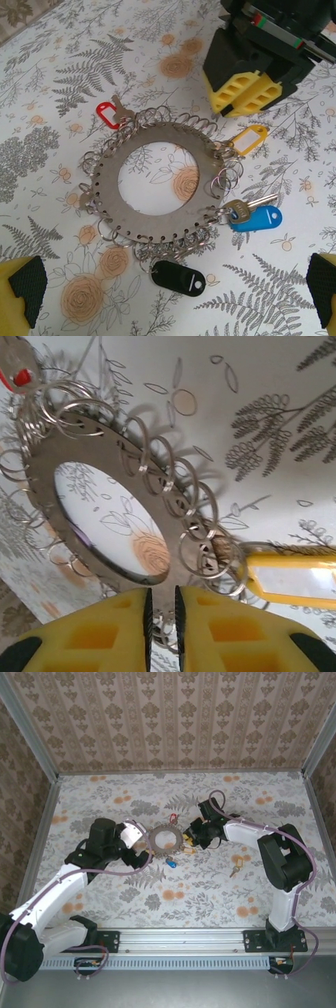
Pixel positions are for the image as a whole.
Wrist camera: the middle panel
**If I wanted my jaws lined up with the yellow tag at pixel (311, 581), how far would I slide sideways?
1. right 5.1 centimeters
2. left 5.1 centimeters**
1

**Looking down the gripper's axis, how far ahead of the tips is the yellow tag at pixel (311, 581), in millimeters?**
11 millimeters

